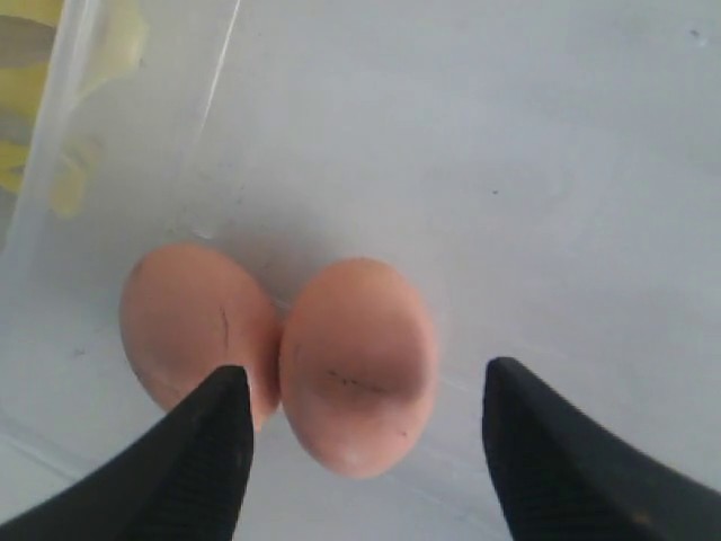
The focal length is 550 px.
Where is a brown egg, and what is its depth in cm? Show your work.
Pixel: (358, 352)
Edge pixels: (359, 259), (359, 478)
Size in pixels = 478 − 259 = 219 px
Actual size ≈ 5.6 cm
Distance = focal length × actual size / size in pixels = 550 × 5.6 / 219 = 14.1 cm
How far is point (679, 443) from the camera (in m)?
0.164
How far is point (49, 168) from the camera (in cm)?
19.4
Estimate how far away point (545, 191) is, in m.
0.162
